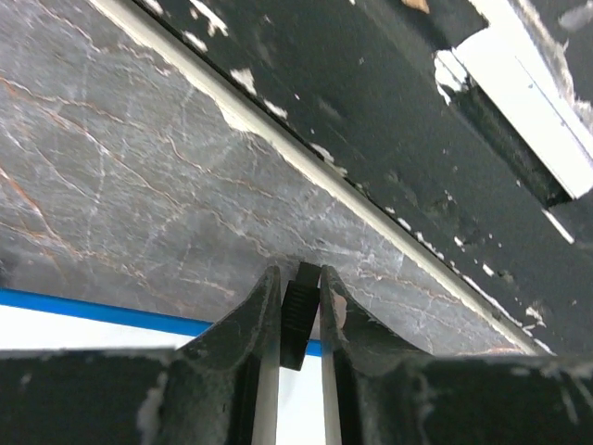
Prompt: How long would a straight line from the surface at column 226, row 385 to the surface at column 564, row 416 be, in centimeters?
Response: about 4 cm

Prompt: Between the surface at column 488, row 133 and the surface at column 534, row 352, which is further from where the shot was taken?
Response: the surface at column 534, row 352

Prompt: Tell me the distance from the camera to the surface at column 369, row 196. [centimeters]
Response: about 14 cm

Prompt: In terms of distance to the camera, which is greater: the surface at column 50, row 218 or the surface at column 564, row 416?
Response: the surface at column 50, row 218

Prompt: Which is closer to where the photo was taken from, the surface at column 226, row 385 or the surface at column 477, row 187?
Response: the surface at column 226, row 385

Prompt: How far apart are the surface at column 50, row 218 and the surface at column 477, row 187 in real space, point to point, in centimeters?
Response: about 16 cm

